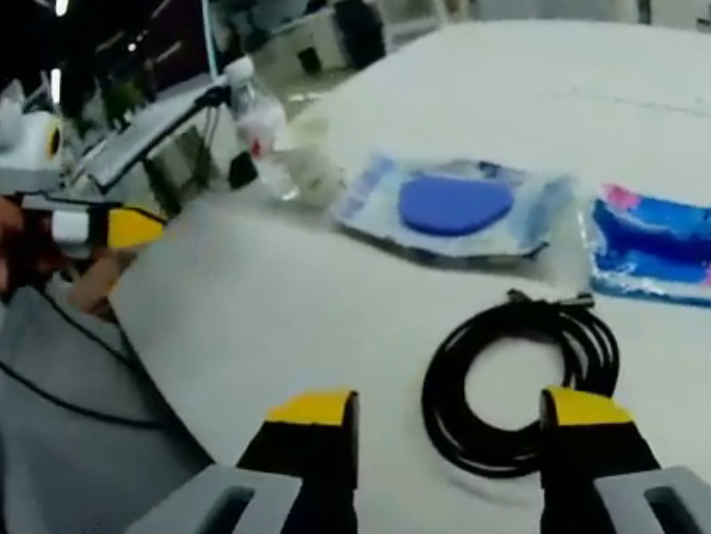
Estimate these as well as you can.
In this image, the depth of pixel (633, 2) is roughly 1575 millimetres.
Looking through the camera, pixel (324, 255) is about 335 millimetres away.
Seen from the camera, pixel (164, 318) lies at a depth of 368 millimetres.
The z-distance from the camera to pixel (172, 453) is 243 millimetres.
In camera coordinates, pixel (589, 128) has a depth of 326 millimetres.
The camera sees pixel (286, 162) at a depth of 353 millimetres.
